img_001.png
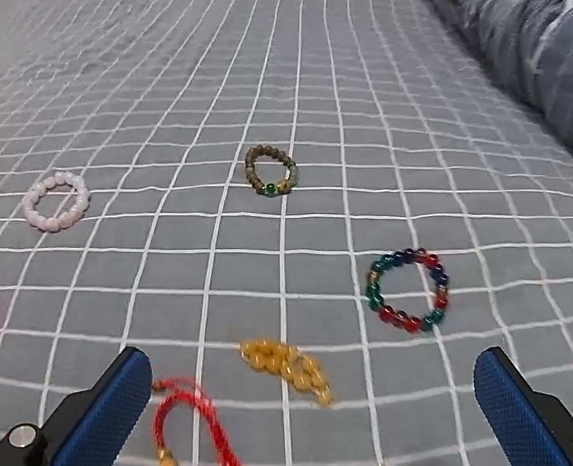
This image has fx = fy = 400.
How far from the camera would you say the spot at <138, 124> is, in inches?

16.4 in.

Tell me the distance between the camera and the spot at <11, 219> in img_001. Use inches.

11.7 in.

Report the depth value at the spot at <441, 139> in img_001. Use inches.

15.9 in.

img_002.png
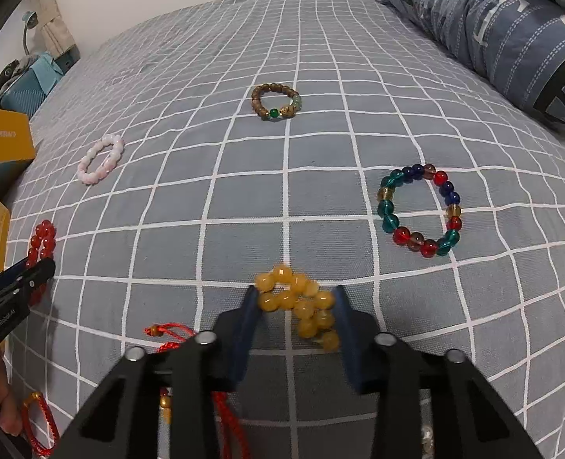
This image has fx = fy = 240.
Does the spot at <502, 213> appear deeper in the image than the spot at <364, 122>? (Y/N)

N.

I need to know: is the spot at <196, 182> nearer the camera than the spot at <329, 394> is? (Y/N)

N.

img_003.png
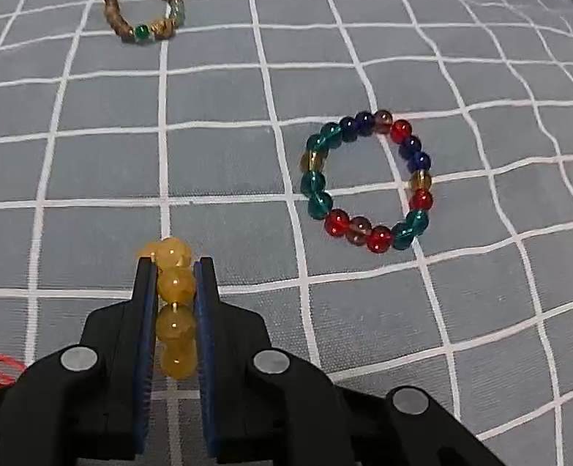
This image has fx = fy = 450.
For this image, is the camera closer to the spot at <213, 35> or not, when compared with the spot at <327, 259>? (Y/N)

N.

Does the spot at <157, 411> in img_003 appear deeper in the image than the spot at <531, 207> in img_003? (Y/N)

N.

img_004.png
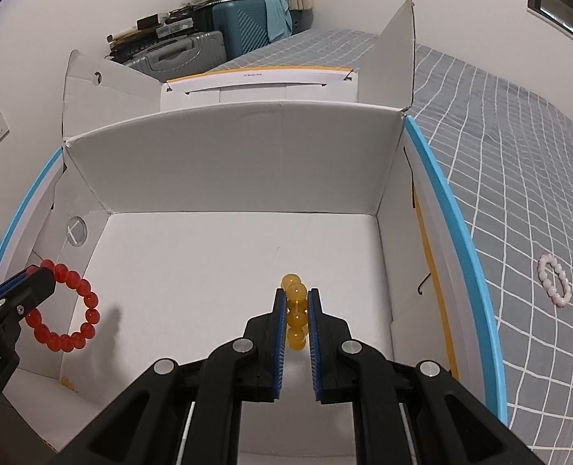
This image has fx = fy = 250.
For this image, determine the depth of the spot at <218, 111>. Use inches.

6.6 in.

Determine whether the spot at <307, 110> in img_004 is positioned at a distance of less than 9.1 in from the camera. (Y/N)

Y.

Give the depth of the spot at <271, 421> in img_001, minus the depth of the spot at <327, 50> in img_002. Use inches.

-3.9 in.

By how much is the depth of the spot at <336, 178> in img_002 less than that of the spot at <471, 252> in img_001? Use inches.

5.1 in.

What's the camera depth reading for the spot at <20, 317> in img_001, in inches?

9.1 in.

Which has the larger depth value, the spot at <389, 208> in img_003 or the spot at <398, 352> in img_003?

The spot at <389, 208> in img_003.

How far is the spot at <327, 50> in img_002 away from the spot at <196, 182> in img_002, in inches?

12.2 in.

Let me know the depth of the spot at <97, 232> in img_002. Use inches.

5.8 in.

